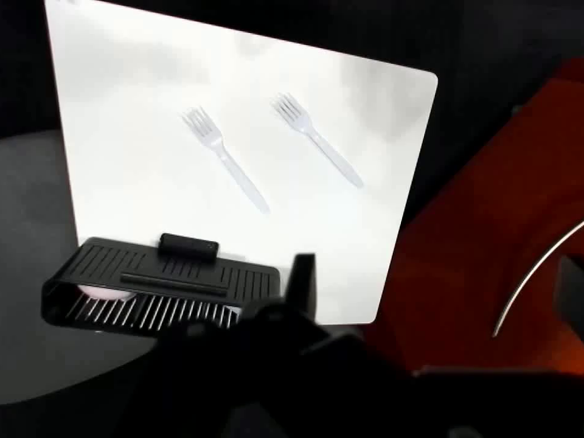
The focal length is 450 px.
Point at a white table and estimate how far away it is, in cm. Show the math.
Position in the image: (140, 121)
Opposite edges: (63, 130), (405, 204)
Size in pixels = √((405 - 63)² + (204 - 130)²) = 350 px
Actual size ≈ 44.4 cm
Depth = focal length × actual size / size in pixels = 450 × 44.4 / 350 = 57.1 cm
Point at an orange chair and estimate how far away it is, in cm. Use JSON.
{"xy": [567, 151], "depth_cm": 91.6}
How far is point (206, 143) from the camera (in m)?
0.56
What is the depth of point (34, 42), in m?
1.08
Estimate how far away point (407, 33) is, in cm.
125.3
